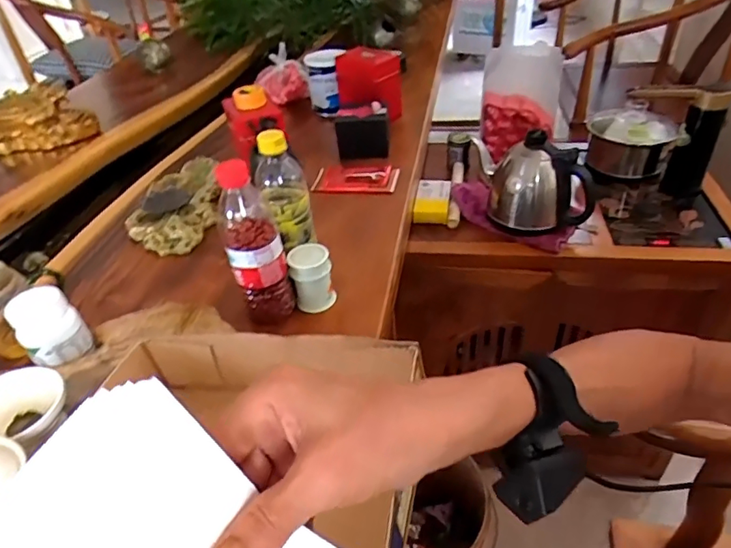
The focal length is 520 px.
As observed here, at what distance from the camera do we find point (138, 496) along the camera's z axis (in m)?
0.217

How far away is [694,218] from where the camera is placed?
909mm

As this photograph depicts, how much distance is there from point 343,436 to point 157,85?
1.507 meters

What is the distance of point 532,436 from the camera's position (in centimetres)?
31.1

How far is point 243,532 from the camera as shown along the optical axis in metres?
0.230

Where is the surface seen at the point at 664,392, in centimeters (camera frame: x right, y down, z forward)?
(21.6, 8.6, 36.4)

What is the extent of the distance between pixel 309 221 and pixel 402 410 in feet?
1.471

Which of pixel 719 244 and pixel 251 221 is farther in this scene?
pixel 719 244

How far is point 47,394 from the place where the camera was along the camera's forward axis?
0.489m

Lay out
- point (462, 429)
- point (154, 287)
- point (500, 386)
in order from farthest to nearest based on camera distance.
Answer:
point (154, 287) → point (500, 386) → point (462, 429)

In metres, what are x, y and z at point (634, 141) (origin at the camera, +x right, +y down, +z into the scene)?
(0.516, -0.254, 0.980)

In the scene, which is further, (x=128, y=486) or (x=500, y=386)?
(x=500, y=386)

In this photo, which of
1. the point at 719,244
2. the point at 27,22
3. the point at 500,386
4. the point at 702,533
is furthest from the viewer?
the point at 27,22

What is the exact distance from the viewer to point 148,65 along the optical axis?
146.3 cm

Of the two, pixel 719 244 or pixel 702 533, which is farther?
pixel 719 244

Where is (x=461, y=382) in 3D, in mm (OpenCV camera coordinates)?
(54, 60, 288)

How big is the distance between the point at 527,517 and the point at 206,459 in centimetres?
18.6

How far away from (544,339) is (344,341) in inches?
24.36

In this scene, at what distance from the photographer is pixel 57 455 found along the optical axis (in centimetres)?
21.1

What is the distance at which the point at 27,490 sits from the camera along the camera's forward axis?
20.4 centimetres

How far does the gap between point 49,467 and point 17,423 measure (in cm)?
33.9

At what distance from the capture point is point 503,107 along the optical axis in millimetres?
971

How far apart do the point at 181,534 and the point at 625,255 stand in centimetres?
80.7
